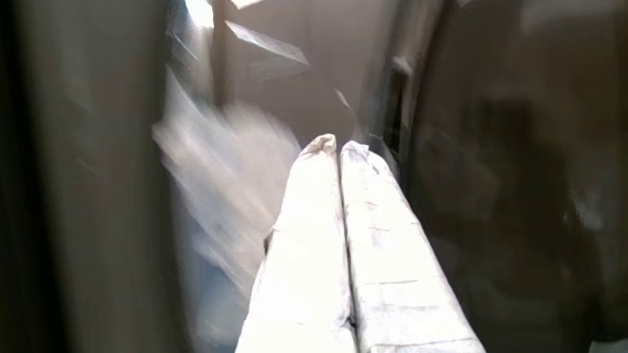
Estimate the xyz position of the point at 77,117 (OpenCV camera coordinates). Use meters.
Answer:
(-0.094, -0.024, 0.217)

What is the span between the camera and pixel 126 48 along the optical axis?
0.699 feet

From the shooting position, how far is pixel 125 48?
0.699 feet

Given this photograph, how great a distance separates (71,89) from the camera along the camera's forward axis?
0.710ft

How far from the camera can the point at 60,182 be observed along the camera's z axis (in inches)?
8.89

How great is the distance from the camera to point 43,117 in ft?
0.722

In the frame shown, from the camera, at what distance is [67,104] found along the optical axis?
217mm

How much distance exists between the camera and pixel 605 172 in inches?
7.41

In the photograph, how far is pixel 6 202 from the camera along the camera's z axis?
0.228 meters
